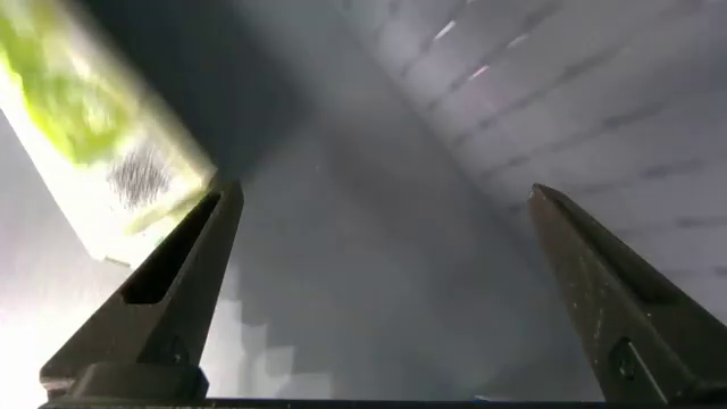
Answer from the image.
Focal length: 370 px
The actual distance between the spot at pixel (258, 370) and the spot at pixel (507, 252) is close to 0.153 metres.
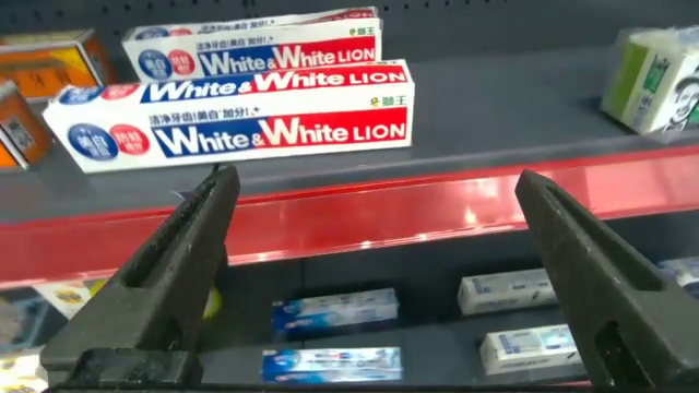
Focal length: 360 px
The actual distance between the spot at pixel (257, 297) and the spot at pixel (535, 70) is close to 0.535 metres.
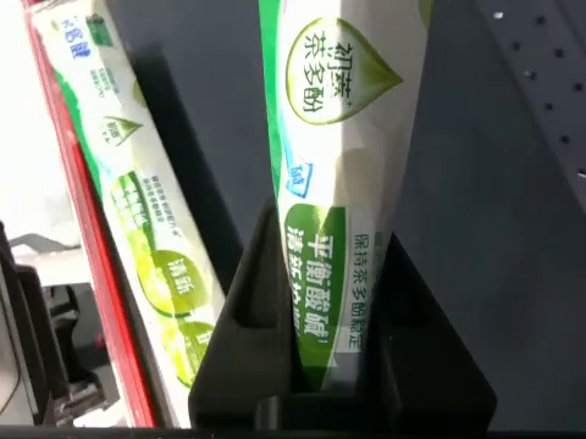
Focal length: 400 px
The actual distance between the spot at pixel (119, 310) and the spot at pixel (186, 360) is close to 0.076 metres.
